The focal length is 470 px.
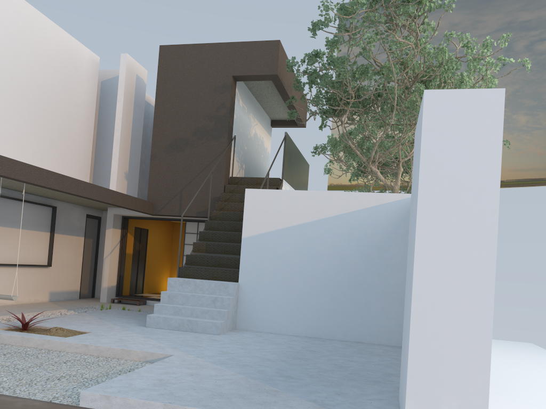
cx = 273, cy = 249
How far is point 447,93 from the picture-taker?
9.92ft

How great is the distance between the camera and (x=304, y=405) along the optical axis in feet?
11.7

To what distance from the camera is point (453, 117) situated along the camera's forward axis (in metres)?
3.01

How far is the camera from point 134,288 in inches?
470

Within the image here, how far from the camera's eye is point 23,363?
15.4 feet

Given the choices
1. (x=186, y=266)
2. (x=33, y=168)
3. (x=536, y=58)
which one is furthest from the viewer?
(x=536, y=58)

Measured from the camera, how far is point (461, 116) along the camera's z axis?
2995mm

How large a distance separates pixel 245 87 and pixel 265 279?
554cm

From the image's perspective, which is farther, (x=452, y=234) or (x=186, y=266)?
(x=186, y=266)

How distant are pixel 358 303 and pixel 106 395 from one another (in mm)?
4362

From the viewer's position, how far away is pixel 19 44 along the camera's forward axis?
8881mm

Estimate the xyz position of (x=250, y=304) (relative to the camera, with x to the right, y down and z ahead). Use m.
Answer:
(-0.35, 0.88, 7.41)

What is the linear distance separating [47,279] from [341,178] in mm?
14603

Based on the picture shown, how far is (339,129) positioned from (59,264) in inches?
593

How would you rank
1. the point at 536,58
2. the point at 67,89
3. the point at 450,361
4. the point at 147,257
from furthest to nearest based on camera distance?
the point at 536,58 > the point at 147,257 > the point at 67,89 > the point at 450,361

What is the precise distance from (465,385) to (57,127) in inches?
385

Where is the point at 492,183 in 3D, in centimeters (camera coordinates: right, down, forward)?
(137, -41, 293)

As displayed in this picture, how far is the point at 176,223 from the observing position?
1387 centimetres

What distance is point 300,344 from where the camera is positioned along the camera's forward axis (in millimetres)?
6370

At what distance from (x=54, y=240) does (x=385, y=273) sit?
7.13 m

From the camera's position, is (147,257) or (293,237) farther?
(147,257)

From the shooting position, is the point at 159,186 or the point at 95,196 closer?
the point at 95,196

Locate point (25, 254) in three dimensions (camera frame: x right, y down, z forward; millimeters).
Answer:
(-4895, 106, 9324)
